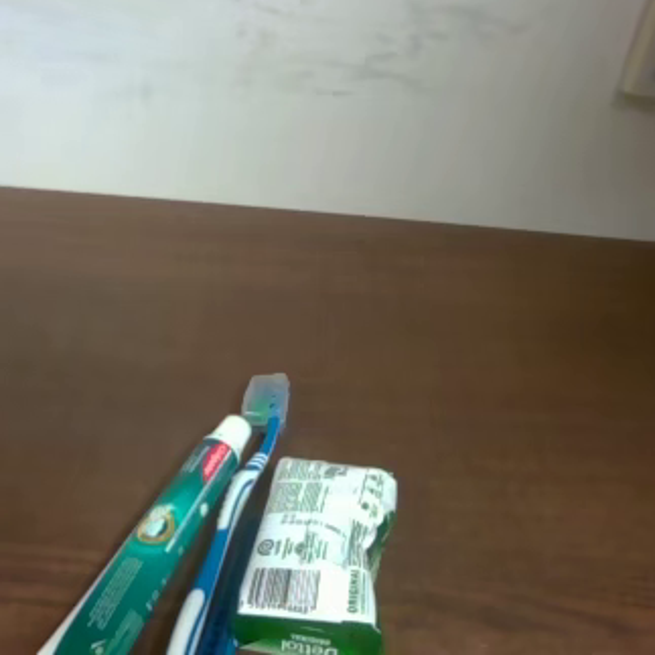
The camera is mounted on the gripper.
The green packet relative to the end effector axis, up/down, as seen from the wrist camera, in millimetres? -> 129 mm down in the tool frame.
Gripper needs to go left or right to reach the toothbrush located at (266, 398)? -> Looks like left.
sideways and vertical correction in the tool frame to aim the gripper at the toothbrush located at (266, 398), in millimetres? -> The gripper should go 17 mm to the left and 134 mm down.
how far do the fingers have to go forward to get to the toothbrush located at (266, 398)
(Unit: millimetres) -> Still 232 mm.
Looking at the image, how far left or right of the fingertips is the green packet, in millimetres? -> Maybe 4 mm to the right.
